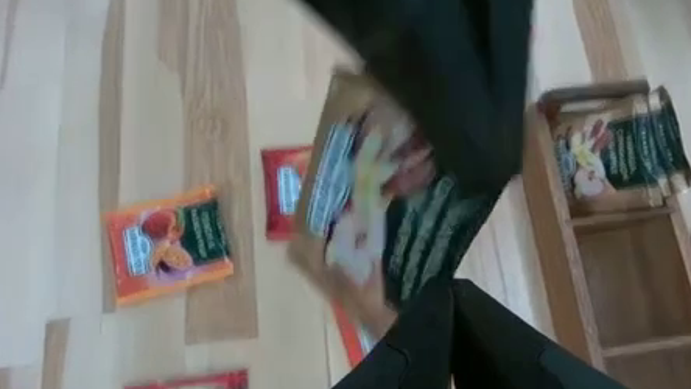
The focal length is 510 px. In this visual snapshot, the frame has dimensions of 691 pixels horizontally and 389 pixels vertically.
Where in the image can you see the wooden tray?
[587,259]

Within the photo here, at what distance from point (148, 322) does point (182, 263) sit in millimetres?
42

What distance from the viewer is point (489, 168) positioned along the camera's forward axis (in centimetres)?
9.8

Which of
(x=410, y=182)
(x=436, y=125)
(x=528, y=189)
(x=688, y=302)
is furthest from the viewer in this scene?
(x=528, y=189)

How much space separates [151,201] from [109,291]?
0.210ft

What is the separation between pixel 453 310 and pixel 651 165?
0.826 ft

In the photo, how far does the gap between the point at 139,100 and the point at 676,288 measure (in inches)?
15.12

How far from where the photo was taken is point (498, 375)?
0.217 feet

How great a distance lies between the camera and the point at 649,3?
0.390 metres

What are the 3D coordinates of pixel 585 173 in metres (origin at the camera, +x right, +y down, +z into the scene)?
(0.151, -0.013, 0.303)

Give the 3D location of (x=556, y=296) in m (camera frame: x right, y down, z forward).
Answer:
(0.134, 0.065, 0.306)

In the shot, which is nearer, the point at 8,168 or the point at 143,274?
the point at 143,274

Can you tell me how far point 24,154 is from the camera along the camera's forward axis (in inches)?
14.76

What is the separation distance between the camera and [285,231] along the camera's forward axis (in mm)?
345

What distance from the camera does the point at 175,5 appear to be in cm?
40.8

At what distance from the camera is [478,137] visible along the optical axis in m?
0.096

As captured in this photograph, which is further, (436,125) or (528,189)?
(528,189)

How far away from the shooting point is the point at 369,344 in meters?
0.317
